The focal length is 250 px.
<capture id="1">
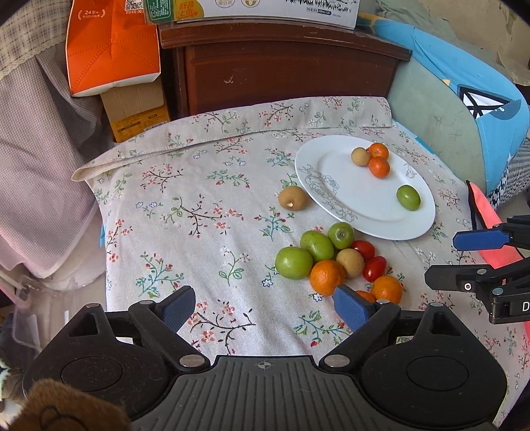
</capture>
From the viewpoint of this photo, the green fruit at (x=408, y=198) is 10.8 inches away.
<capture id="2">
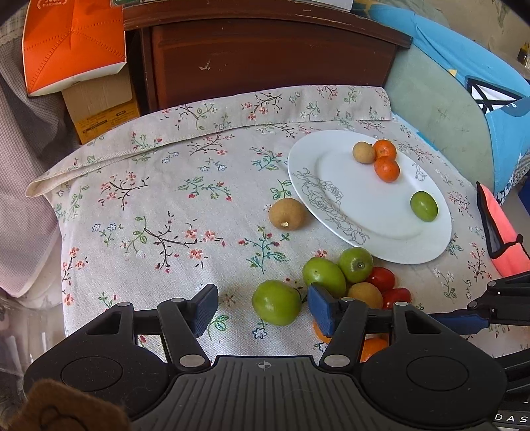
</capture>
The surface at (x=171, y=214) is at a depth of 8.3 inches.
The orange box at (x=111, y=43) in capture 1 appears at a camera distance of 10.4 inches.
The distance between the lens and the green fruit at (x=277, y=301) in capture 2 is 6.0 inches.
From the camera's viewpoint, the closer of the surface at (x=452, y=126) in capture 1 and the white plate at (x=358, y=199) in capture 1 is the white plate at (x=358, y=199) in capture 1.
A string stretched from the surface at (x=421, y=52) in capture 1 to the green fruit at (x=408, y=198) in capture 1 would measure 14.7 inches.
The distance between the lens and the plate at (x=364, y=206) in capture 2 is 9.4 inches.
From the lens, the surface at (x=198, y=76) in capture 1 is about 12.0 inches away.
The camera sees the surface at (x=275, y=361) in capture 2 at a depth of 2.3 inches.
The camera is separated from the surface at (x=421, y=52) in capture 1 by 13.5 inches.
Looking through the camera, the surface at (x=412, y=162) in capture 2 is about 11.5 inches away.
